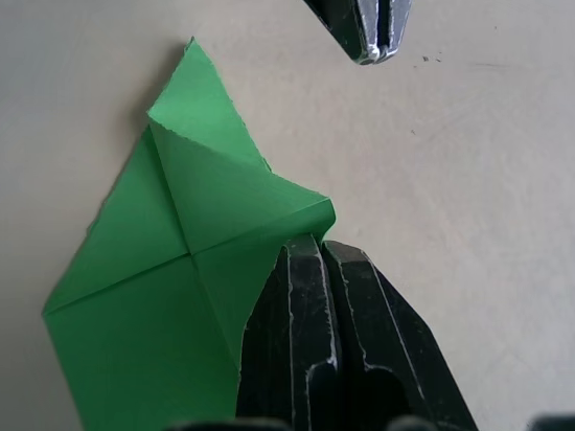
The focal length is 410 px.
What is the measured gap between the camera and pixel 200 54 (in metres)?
0.142

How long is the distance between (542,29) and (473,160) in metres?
0.077

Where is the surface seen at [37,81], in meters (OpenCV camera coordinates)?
(-0.080, -0.043, 0.129)

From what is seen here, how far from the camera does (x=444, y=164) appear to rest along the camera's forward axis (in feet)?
0.453

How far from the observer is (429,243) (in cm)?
12.6

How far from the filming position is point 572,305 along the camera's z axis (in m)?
0.124

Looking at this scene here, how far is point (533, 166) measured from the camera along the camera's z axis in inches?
5.60

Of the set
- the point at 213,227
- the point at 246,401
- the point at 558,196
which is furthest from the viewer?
the point at 558,196

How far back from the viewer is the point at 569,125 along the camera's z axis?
0.151 m

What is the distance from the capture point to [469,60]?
15.7 centimetres

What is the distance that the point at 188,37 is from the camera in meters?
0.145

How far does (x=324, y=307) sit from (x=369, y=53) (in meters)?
0.048

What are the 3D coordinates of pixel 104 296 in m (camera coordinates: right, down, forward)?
(-0.047, 0.021, 0.106)

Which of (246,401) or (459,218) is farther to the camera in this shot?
(459,218)

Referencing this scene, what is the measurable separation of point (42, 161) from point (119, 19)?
0.060 metres

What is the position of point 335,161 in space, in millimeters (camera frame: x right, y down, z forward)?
(15, -18, 132)

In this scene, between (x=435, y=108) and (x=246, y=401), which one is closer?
(x=246, y=401)

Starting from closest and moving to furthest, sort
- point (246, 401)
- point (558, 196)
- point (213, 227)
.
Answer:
1. point (246, 401)
2. point (213, 227)
3. point (558, 196)

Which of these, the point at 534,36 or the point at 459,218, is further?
the point at 534,36

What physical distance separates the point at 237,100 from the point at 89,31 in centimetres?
5.8

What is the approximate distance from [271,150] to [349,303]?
0.072m

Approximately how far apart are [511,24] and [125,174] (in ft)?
0.536

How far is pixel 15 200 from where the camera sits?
0.115m
